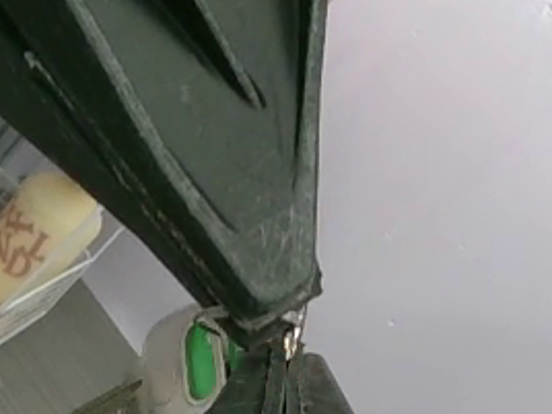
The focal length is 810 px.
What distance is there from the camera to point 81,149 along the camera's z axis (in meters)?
0.14

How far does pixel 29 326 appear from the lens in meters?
0.77

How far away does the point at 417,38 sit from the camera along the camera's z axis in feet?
2.69

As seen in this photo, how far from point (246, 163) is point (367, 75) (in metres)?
0.72

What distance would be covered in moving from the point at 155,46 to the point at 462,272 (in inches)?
26.62

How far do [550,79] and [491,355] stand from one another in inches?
10.56

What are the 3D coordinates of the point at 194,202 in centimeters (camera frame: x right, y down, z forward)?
(-1.2, 0.0, 12.5)

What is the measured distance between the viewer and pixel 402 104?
818 mm

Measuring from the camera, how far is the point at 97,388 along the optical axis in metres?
0.77

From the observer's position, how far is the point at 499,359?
0.75 meters

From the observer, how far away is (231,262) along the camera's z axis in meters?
0.12

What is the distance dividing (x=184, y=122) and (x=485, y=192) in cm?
68.0

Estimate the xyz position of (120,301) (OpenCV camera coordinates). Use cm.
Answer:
(-17.8, 11.0, 92.4)

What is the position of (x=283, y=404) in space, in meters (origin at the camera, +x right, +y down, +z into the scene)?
(0.001, 0.027, 0.109)

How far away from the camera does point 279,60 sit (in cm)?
14.5

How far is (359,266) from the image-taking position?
32.21 inches

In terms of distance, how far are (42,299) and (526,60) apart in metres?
0.51

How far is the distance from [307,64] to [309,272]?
0.127 feet
